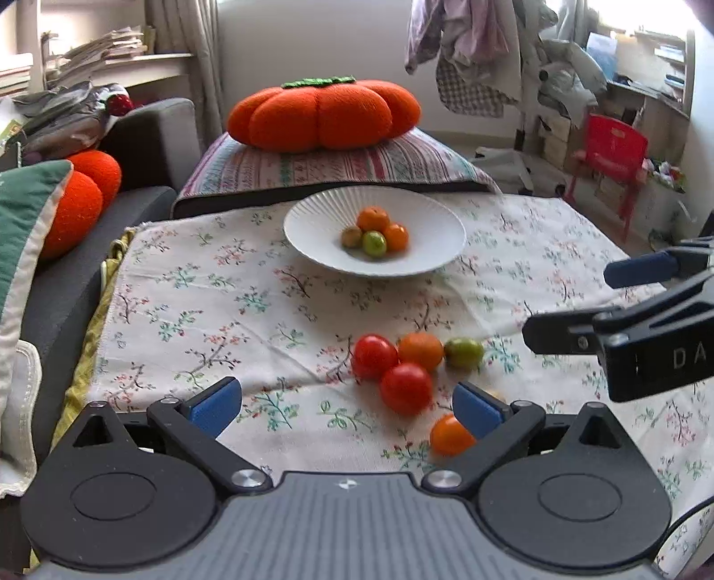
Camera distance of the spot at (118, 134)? 47.2 cm
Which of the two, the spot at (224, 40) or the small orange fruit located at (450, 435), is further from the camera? the spot at (224, 40)
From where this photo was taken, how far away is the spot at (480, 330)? 30.0 cm
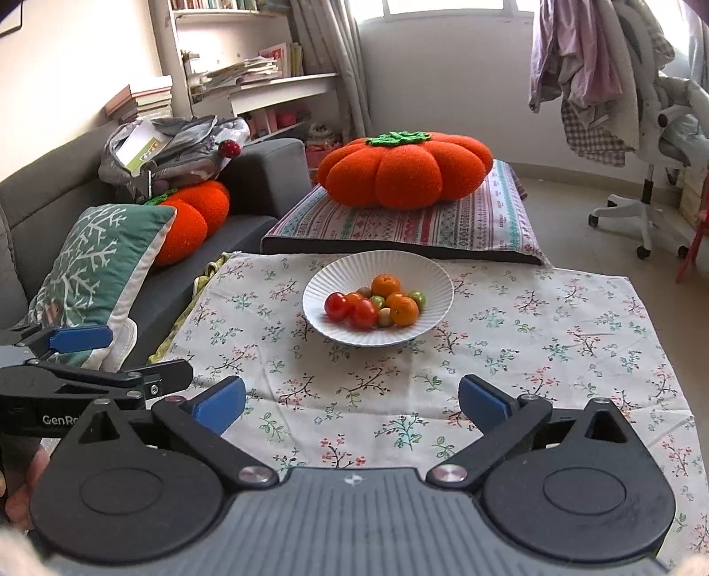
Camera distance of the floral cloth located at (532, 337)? 39.8 cm
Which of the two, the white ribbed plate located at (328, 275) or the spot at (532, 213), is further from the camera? the spot at (532, 213)
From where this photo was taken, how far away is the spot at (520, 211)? 59.6 cm
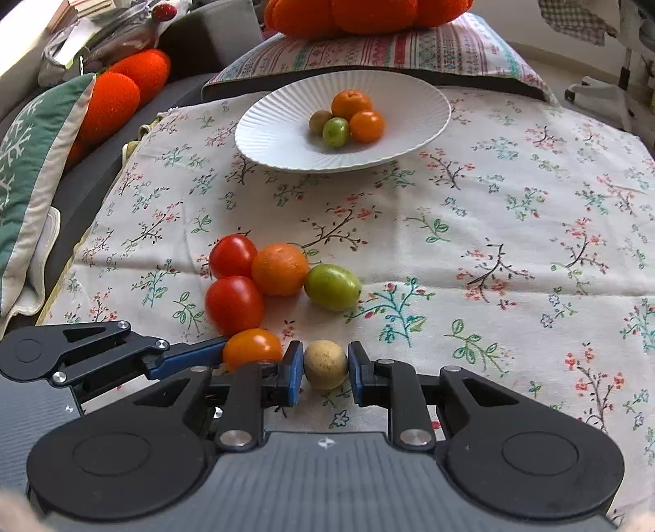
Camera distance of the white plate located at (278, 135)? 28.8 cm
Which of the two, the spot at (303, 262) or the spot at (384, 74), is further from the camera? the spot at (384, 74)
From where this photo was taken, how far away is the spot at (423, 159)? 26.0 cm
